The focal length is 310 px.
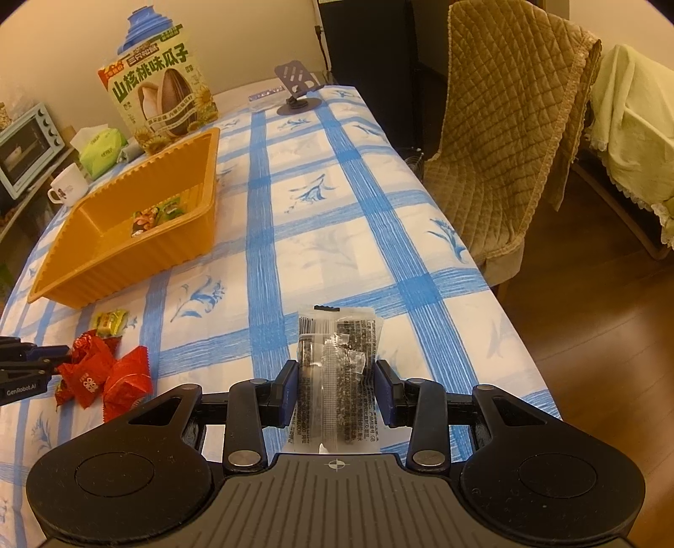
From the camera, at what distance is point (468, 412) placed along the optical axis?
8.4 centimetres

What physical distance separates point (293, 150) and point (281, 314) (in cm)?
27.5

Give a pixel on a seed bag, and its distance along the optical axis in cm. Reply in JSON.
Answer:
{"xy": [161, 99], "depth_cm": 49.1}

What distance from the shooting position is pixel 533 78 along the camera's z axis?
0.423 meters

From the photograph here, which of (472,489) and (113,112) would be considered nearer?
(472,489)

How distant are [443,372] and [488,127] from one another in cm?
70.9

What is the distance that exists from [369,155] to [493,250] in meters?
0.457

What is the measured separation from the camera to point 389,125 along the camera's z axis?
1.009 metres

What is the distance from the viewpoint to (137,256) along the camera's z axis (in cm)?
26.8

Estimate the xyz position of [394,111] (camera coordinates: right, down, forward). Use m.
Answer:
(0.205, -0.633, 0.963)

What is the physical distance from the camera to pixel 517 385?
17.6 cm

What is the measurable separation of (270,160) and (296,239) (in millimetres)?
182

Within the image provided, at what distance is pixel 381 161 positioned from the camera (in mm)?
352

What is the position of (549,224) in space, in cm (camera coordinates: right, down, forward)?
(100.5, -31.7, 121.8)

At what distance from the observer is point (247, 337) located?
0.237 metres

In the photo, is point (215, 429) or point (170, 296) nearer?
point (215, 429)

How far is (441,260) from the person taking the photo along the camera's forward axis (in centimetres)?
24.8

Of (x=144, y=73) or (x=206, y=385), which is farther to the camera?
(x=144, y=73)
